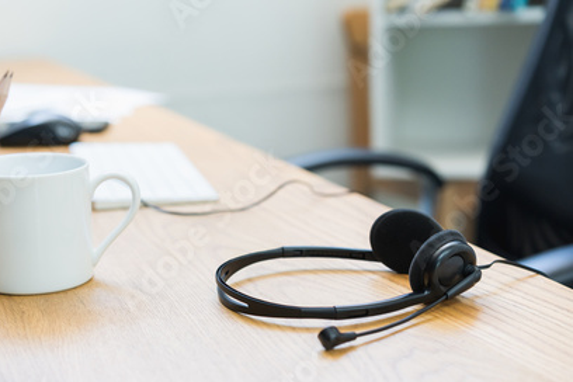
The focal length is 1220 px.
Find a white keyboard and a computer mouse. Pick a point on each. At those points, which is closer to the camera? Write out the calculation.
White keyboard: at (146, 172), depth ≈ 120.0 cm
Computer mouse: at (40, 131), depth ≈ 135.1 cm
Comparison: 120.0 < 135.1
Closer to the camera: white keyboard
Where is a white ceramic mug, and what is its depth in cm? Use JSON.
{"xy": [38, 222], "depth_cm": 85.9}
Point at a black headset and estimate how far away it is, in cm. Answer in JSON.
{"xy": [388, 246], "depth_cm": 91.2}
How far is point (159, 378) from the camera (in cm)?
76.2
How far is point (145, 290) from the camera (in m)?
0.892
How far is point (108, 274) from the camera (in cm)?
92.1
